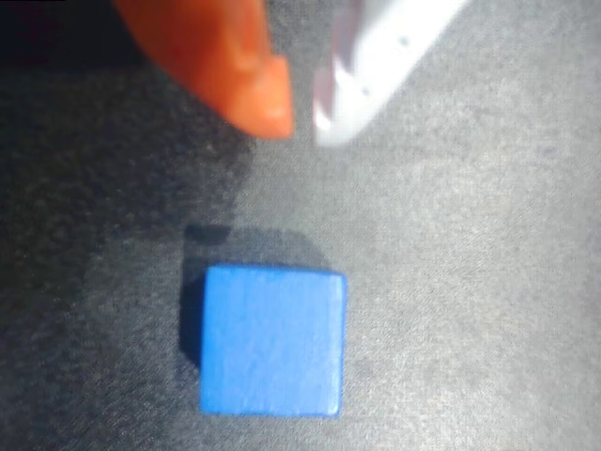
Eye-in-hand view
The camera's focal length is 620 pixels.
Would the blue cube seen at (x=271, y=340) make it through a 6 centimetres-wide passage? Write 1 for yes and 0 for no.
1

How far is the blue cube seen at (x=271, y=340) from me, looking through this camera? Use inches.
Around 4.9 inches

